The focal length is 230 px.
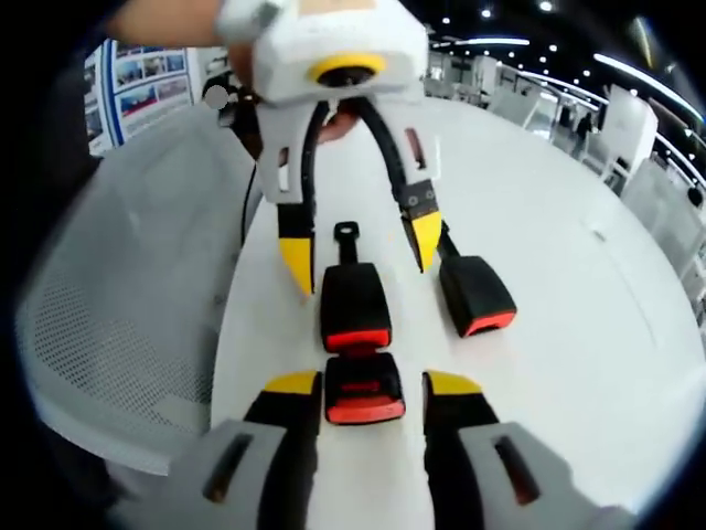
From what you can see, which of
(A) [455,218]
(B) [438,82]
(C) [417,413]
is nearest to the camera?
(C) [417,413]

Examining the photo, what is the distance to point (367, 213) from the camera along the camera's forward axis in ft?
0.935

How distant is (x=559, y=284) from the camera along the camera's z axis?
0.204 meters

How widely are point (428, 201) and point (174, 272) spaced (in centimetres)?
22.7

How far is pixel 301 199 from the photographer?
128 millimetres

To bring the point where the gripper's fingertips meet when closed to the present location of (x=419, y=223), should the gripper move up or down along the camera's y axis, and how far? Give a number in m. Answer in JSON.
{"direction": "up", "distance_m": 0.092}

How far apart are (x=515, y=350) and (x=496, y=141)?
68.8 cm

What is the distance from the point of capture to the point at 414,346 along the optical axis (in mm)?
173

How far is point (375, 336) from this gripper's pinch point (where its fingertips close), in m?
0.033

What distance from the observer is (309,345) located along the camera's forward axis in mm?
175

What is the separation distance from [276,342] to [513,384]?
0.197m

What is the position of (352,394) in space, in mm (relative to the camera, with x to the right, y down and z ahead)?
(-5, 72, 122)

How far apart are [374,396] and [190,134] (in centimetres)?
35.4

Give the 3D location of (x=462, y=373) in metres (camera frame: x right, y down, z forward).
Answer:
(0.078, 0.079, 0.154)

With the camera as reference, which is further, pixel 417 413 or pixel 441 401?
pixel 417 413

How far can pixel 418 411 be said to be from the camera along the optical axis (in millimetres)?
139

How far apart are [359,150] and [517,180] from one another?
1.111 feet

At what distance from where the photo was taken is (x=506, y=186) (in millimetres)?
354

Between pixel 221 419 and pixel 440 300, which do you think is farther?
pixel 440 300

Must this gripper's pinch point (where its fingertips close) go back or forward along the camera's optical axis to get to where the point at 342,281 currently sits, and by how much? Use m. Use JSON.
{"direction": "forward", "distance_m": 0.054}

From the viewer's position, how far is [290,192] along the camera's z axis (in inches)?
4.96

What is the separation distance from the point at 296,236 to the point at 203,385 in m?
0.160

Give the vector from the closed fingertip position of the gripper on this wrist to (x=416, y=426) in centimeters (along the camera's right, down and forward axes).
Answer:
(3.4, 4.6, 0.6)

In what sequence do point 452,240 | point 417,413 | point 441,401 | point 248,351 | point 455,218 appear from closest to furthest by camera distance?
point 441,401
point 417,413
point 248,351
point 452,240
point 455,218

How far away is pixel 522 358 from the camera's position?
0.156 m

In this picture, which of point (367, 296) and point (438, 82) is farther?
point (438, 82)

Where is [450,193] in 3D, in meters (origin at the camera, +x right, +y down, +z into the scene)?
(0.136, -0.115, 0.322)
